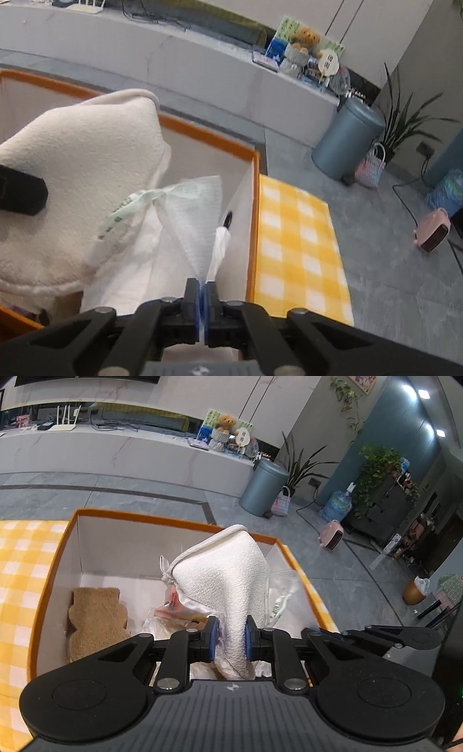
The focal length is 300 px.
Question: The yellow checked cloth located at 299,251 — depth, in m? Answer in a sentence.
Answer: As far as I can tell, the yellow checked cloth located at 299,251 is 0.39 m from the camera.

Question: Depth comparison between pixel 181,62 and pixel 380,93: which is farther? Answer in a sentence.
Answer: Given pixel 181,62 and pixel 380,93, the farther one from the lens is pixel 380,93.

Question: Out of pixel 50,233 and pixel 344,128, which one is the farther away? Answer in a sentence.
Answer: Seen from the camera, of pixel 50,233 and pixel 344,128 the further one is pixel 344,128.

